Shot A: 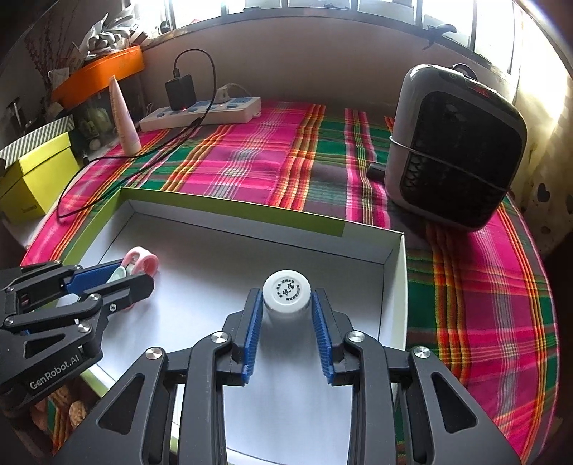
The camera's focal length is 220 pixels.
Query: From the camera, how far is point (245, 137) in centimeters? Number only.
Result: 27.5
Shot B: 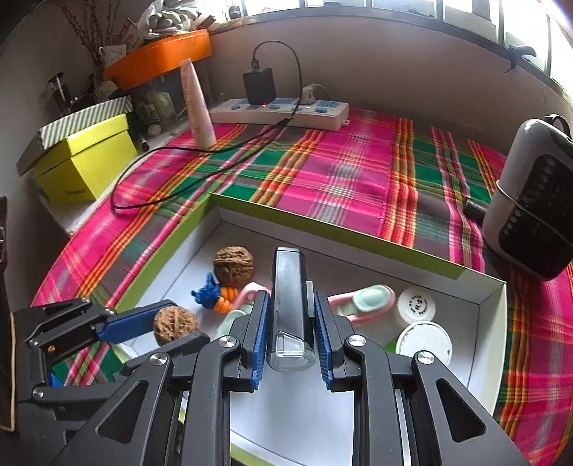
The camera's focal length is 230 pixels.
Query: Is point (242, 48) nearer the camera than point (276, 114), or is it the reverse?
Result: point (276, 114)
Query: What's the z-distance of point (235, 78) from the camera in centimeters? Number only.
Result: 45.8
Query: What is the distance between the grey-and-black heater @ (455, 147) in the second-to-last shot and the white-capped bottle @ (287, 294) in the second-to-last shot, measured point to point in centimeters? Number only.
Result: 15.4
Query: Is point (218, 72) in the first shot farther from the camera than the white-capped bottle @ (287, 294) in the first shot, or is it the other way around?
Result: point (218, 72) in the first shot
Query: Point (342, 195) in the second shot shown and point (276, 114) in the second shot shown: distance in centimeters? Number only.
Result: 20.8
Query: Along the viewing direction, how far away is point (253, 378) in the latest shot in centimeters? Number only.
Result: 6.6
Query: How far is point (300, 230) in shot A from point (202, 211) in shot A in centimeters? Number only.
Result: 7.5
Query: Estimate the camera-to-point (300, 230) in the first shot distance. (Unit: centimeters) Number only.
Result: 14.5
